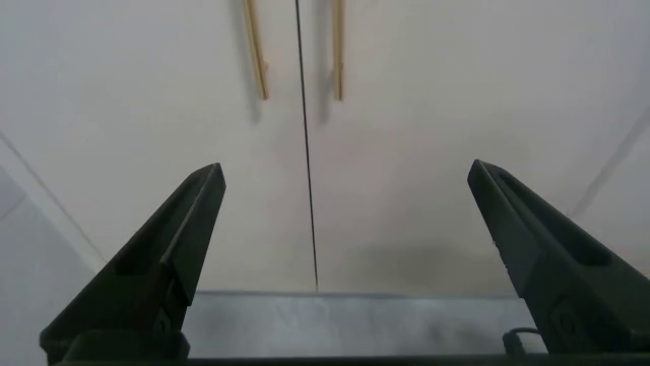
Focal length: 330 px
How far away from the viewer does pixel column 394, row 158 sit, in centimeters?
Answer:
43.7 cm
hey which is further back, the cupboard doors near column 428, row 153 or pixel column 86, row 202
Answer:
pixel column 86, row 202
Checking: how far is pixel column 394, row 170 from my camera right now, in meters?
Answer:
0.452 m
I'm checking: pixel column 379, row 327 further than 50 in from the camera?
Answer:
no
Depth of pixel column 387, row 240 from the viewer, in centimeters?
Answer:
56.1 cm
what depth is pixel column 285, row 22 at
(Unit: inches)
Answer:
12.6 in
